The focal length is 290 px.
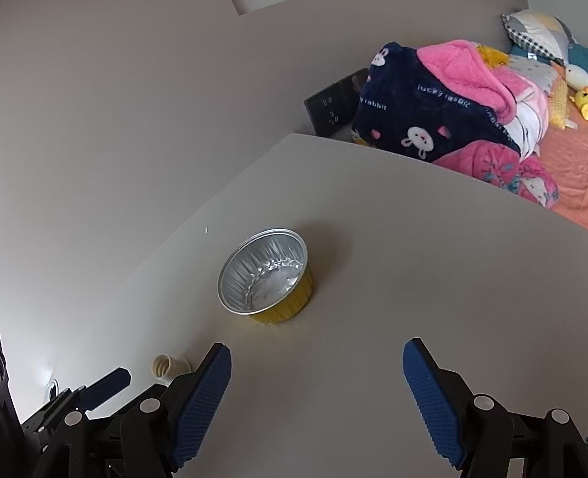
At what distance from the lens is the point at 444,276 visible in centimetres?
20.4

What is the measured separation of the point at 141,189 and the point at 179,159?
6.5cm

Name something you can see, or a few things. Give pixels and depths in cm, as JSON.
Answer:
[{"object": "white table", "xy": [410, 247], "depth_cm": 23.3}, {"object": "foil cup", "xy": [264, 275], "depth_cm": 27.4}]

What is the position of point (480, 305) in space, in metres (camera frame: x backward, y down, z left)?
(-0.176, 0.046, -0.136)

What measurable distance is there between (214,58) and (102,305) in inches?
14.98

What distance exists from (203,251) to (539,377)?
352 mm

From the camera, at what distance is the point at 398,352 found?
0.591ft

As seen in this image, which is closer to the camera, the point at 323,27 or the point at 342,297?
the point at 342,297

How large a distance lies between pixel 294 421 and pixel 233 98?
39.7cm

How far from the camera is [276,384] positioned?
19.7 centimetres

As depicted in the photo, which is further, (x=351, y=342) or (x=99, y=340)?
(x=99, y=340)

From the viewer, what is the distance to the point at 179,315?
0.284 meters

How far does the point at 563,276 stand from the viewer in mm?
156

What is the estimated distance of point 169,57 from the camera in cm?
29.3

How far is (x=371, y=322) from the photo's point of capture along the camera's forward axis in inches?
7.98

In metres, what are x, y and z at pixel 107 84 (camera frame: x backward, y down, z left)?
(-0.259, -0.192, 0.225)

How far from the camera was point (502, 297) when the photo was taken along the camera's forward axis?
0.172m

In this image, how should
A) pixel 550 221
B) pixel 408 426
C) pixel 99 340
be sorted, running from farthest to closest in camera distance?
pixel 99 340, pixel 550 221, pixel 408 426
